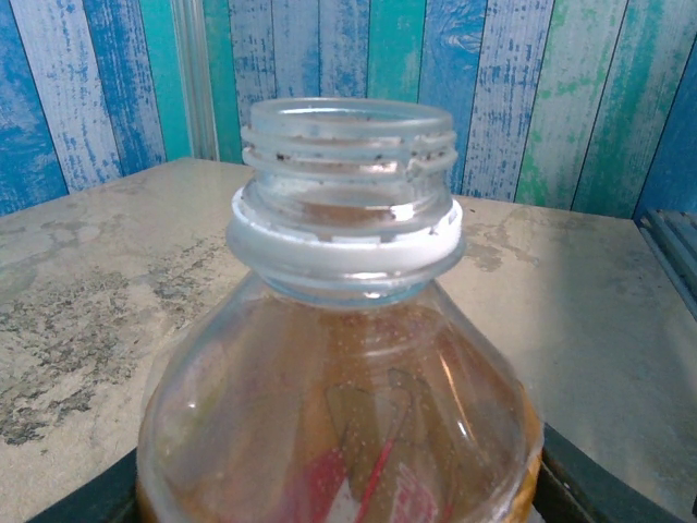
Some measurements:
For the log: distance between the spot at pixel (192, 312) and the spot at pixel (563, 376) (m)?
Estimated: 0.271 m.
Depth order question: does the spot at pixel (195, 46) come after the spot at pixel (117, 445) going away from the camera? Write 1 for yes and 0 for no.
1
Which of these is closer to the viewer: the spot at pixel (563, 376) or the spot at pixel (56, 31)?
The spot at pixel (563, 376) is closer.
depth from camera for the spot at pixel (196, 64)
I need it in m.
0.727 m from the camera.
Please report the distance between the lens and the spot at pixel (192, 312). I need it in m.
Its depth is about 0.331 m.
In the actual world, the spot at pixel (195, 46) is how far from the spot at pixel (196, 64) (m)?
Roughly 0.029 m in a straight line.
